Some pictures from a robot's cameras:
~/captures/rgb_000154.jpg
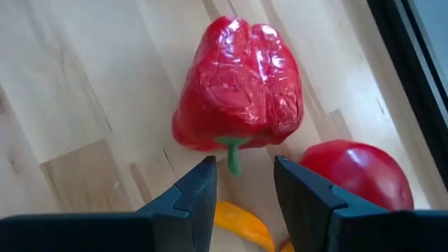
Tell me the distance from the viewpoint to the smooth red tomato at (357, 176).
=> roughly 4.8 inches
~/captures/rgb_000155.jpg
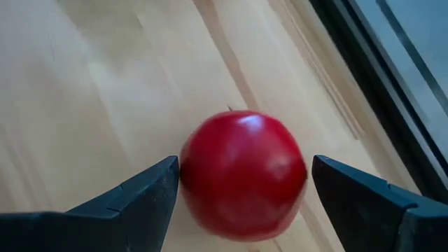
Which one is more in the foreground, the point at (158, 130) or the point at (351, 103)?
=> the point at (158, 130)
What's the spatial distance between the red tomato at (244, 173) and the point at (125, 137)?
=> roughly 3.4 inches
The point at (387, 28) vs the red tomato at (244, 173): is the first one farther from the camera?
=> yes
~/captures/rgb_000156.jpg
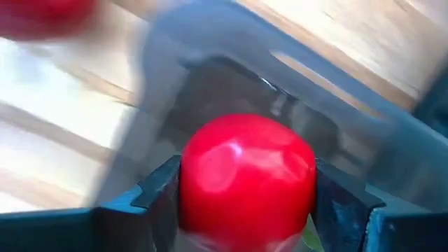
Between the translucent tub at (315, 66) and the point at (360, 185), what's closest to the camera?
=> the point at (360, 185)
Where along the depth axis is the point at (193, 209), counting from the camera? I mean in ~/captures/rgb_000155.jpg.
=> roughly 4.3 inches
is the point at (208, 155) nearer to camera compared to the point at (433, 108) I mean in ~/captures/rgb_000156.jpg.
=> yes
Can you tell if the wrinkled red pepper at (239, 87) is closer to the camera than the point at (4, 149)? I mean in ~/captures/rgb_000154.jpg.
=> yes
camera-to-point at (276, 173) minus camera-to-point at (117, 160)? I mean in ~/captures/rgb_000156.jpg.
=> roughly -3.2 inches
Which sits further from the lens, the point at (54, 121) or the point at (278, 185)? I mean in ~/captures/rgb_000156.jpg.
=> the point at (54, 121)
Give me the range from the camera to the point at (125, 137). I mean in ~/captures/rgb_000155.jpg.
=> roughly 5.6 inches
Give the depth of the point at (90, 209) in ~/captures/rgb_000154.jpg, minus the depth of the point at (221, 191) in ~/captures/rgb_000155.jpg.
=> 1.5 inches
